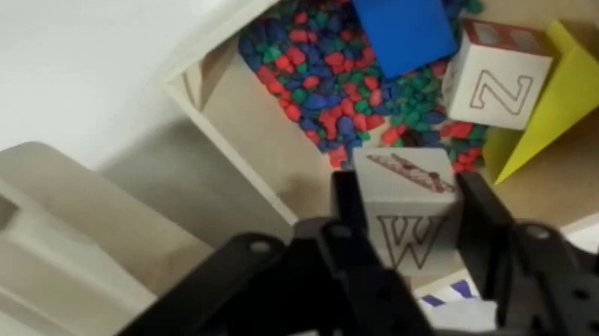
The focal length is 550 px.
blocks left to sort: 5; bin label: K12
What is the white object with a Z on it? It is a letter block.
How much is the distance from point (55,286) to the pale letter cube at pixel (411,239)? Tell me briefly. Around 0.212 m.
At what distance from the camera does the yellow wedge at pixel (554,107) appear? Tell me briefly. Looks like 0.203 m.
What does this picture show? A black gripper is holding a lettered block over a light-coloured box that contains more blocks and many small red, blue and green pieces.
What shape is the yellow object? It is wedge-shaped, with a triangular look.
Distance from point (259,213) to the blue block at pixel (405,20)? Answer in a sentence. I'd say 0.134 m.
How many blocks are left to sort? 5 blocks
Going by depth from the camera, is the blue block at pixel (405,20) the nearer one relative to the pale letter cube at pixel (411,239)? No.
